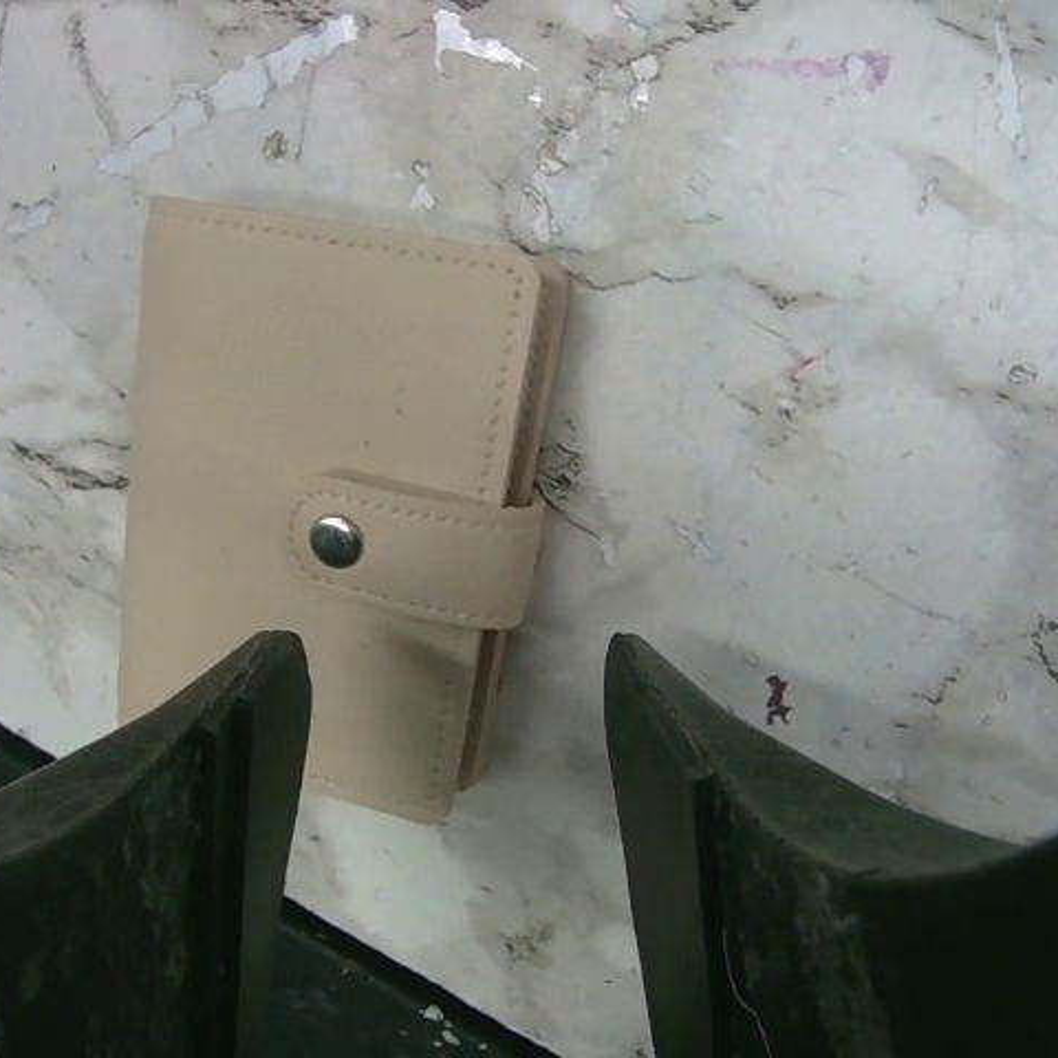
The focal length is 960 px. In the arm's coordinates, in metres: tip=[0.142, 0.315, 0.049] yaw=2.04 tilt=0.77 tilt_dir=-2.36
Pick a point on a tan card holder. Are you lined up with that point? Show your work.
Tan card holder: pixel (347, 347)
Where the gripper would land, going straight down: (481, 632)
Gap right in the picture ~ -0.024 m
Gap up in the picture ~ 0.048 m
Picture right, in the arm's axes = (cos(yaw), sin(yaw)) = (cos(2.04), sin(2.04)) = (-0.452, 0.892)
Picture up, in the arm's axes = (-sin(yaw), cos(yaw)) = (-0.892, -0.452)
Move = gap right * picture right + gap up * picture up = -0.024 * (-0.452, 0.892) + 0.048 * (-0.892, -0.452) = (-0.032, -0.043) m
New position = tip + move = (0.142, 0.315) + (-0.032, -0.043) = (0.110, 0.272) m
Length of the move = sqrt((-0.032)**2 + (-0.043)**2) = 0.054 m
Lined up (within 0.02 m)? 0.054 >= 0.02, so no
